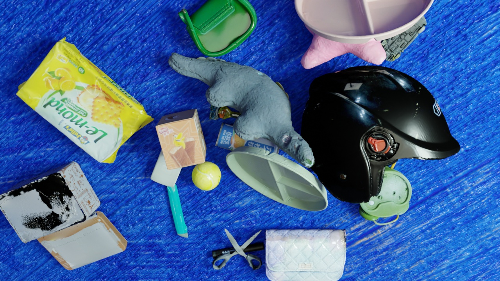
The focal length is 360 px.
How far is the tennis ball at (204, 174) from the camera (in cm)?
80.5
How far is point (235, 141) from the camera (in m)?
0.756
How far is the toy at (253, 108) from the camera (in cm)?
70.0
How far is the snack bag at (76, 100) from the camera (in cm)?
75.1
